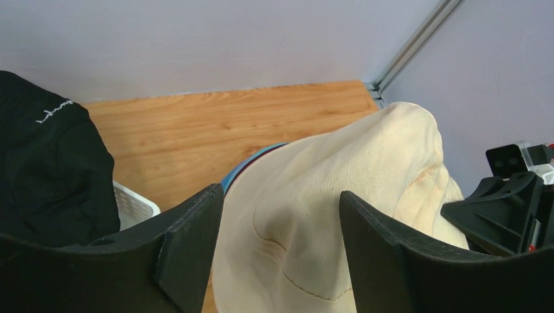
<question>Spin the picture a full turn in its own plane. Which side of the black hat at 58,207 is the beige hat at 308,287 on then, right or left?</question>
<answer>right</answer>
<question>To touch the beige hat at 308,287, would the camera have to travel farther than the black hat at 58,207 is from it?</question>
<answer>no</answer>
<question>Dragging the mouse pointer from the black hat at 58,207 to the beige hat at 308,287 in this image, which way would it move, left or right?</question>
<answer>right</answer>
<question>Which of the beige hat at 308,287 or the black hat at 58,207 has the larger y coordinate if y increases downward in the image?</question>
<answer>the beige hat</answer>
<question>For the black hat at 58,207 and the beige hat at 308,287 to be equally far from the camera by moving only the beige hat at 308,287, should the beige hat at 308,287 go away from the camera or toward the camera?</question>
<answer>away from the camera</answer>
